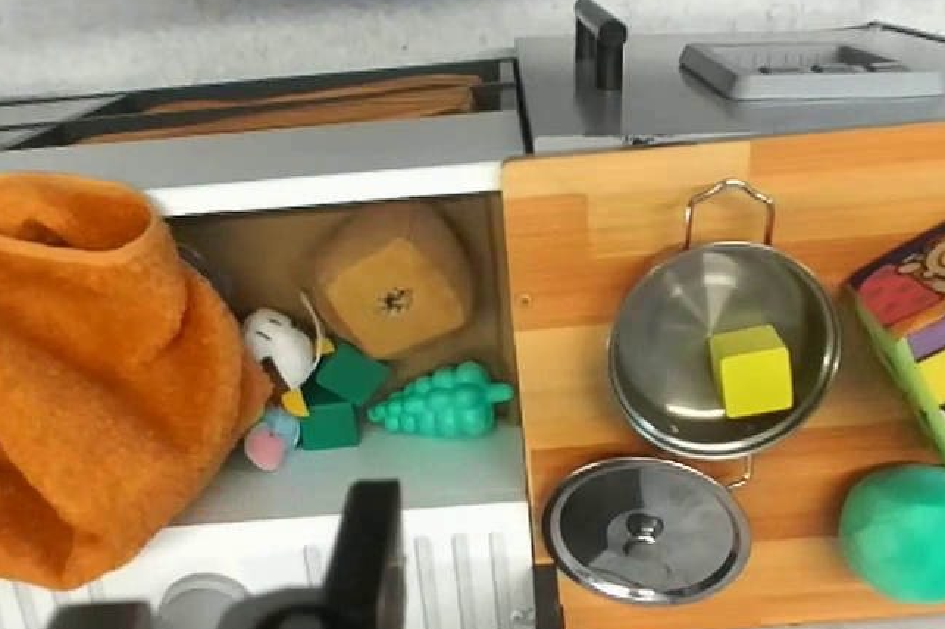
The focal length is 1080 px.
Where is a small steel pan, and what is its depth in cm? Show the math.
Position in the image: (672, 318)
Edges: (607, 351), (839, 351)
Apparent size = 839 - 607 = 232 px
True size: about 10.2 cm
Depth = focal length * true size / apparent size = 1080 * 10.2 / 232 = 47.5 cm
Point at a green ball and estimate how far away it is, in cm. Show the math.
Position in the image: (916, 531)
Edges: (902, 603), (922, 465)
Apparent size = sqrt((922 - 902)^2 + (603 - 465)^2) = 139 px
True size: about 6.3 cm
Depth = focal length * true size / apparent size = 1080 * 6.3 / 139 = 48.9 cm
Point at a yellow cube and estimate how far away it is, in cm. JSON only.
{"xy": [753, 371], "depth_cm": 46.8}
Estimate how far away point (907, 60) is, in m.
0.723
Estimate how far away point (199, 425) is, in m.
0.496
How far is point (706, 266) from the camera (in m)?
0.474
